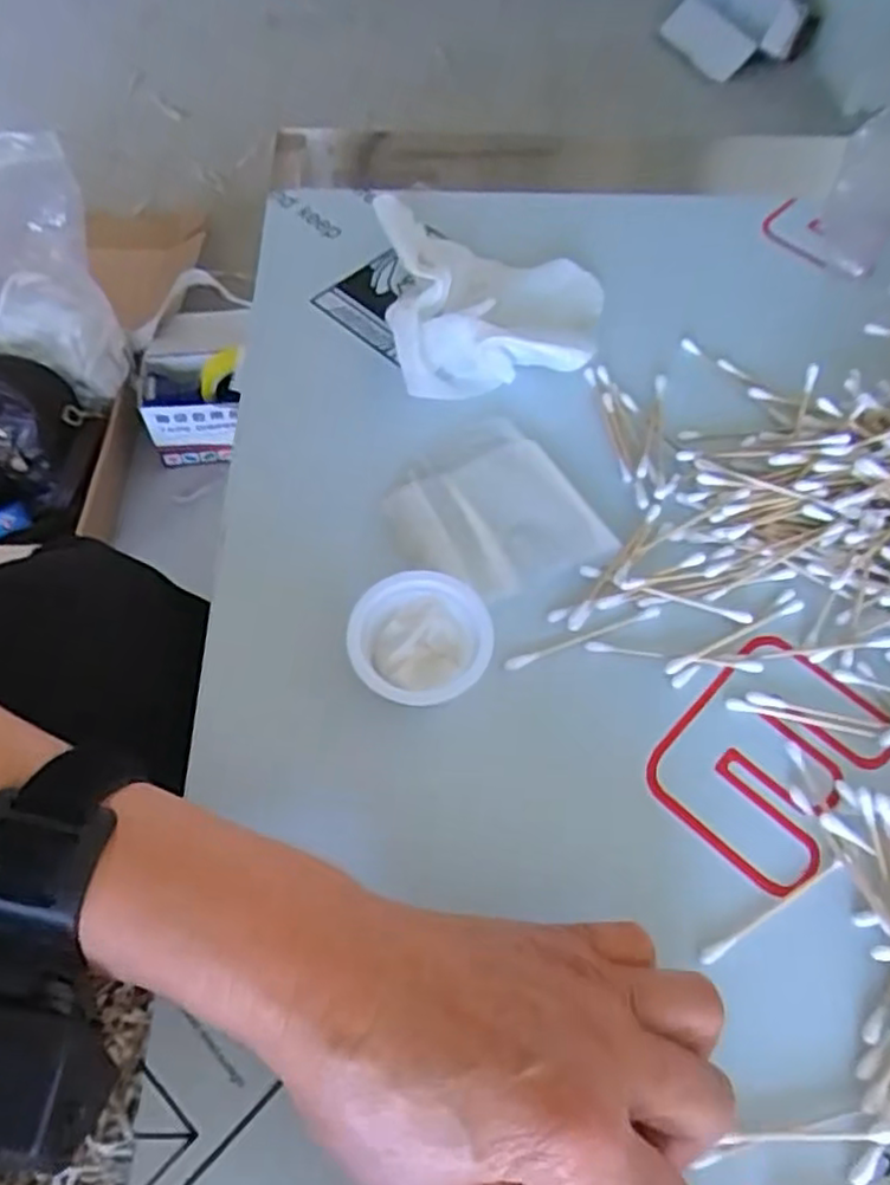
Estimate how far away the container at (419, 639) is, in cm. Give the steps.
Edges: (345, 639), (494, 639)
Physical span ~ 5.9 cm
Apparent span = 494 - 345 = 149 px
Focal length ~ 800 px
Depth = focal length * physical span / apparent span = 800 * 5.9 / 149 = 31.7 cm
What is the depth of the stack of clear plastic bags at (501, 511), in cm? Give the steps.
Edges: (436, 449), (548, 585)
Physical span ~ 7.8 cm
Apparent span = sqrt((548 - 436)**2 + (585 - 449)**2) = 176 px
Depth = focal length * physical span / apparent span = 800 * 7.8 / 176 = 35.5 cm
